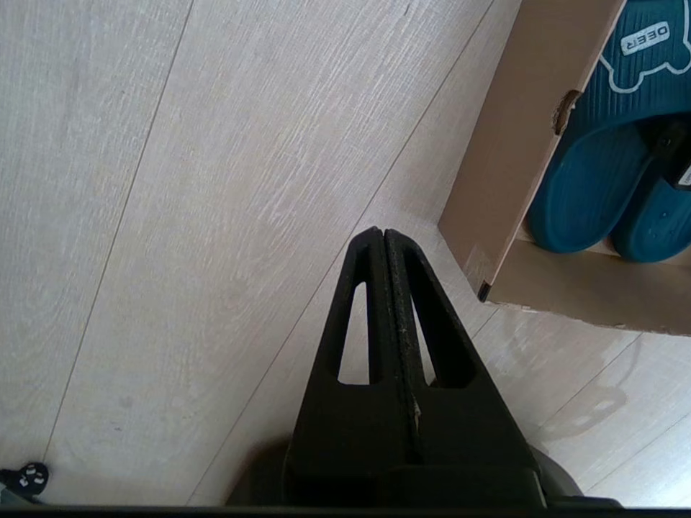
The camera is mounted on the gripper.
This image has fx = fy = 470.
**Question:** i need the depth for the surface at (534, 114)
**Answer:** 30 centimeters

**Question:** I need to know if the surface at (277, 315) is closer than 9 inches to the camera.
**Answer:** no

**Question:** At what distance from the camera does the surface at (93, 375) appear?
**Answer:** 52 centimeters

